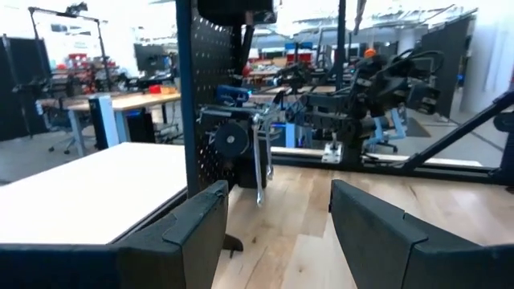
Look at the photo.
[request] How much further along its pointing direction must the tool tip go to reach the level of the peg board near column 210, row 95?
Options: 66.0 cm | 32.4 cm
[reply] 32.4 cm
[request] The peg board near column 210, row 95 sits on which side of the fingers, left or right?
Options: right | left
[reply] left
